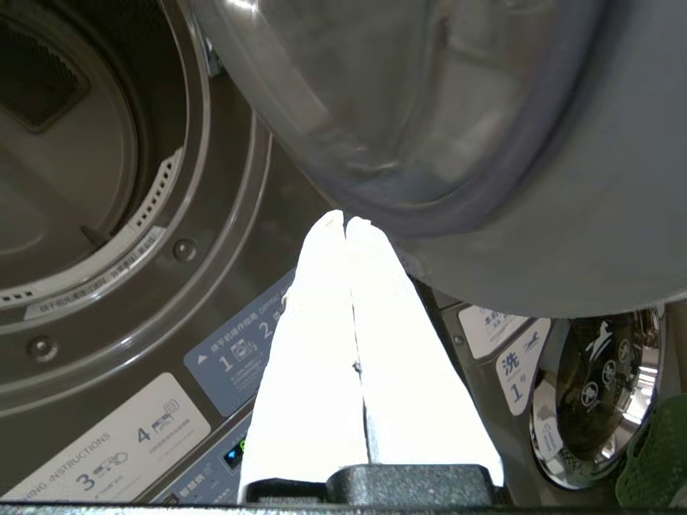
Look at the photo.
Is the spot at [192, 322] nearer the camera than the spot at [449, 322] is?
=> yes
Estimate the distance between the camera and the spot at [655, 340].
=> 119.1 centimeters
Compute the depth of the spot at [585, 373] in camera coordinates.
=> 101.7 centimeters
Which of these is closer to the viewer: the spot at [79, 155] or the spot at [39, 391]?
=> the spot at [39, 391]
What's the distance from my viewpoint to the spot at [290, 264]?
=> 55.2 centimeters
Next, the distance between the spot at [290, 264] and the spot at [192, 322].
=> 13.4 centimeters
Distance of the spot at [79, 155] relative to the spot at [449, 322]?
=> 82.3 centimeters
